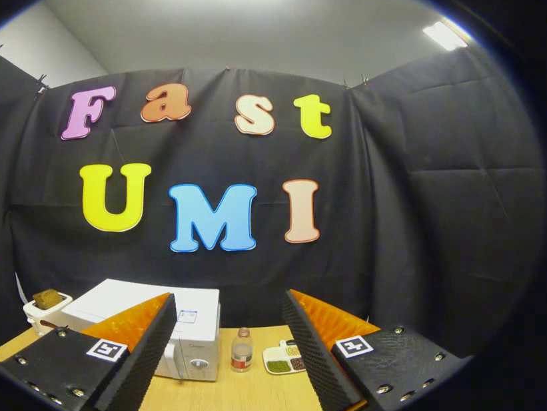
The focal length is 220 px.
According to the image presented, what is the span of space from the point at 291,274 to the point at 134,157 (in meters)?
0.90

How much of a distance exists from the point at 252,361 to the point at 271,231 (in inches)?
23.39

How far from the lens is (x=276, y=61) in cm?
104.5

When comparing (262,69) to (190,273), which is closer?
(190,273)

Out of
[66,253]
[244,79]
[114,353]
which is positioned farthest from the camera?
[244,79]

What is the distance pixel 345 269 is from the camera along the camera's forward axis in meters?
0.99

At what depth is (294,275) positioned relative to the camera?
0.93m

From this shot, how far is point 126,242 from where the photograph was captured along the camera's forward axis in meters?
0.71

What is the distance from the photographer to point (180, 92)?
2.631ft

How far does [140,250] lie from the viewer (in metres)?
0.73

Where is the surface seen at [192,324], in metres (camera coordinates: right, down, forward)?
(-0.169, 0.315, 0.396)

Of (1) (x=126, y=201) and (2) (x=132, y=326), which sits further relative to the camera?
(1) (x=126, y=201)

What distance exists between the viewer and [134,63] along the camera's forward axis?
110.7 cm

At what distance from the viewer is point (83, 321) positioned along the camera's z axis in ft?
0.89

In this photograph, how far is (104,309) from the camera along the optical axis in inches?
13.59

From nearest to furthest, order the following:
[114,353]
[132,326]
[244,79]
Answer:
[114,353], [132,326], [244,79]

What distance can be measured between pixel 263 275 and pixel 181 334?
0.56m

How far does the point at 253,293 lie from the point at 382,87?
1.30m

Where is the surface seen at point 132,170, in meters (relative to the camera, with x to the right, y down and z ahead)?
(-0.570, -0.169, 0.724)

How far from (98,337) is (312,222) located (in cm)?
95.1

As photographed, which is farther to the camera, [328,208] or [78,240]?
[328,208]

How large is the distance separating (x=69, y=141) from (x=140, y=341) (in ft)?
3.56

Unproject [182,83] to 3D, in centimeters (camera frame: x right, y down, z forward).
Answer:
(-40.3, -68.8, 81.4)
